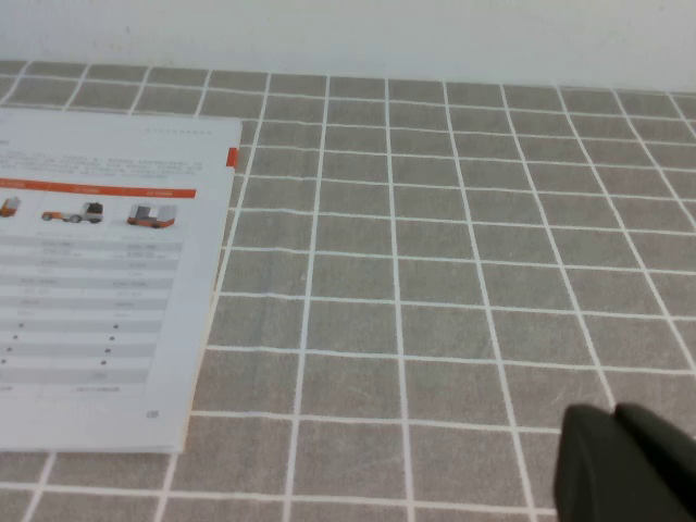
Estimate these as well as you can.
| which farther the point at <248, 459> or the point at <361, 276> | point at <361, 276> |
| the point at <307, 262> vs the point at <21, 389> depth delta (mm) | 80 |
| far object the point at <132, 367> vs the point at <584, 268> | point at <584, 268> |
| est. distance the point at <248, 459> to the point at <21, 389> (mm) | 109 |
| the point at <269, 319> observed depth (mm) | 342 |
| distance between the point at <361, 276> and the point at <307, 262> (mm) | 33 |
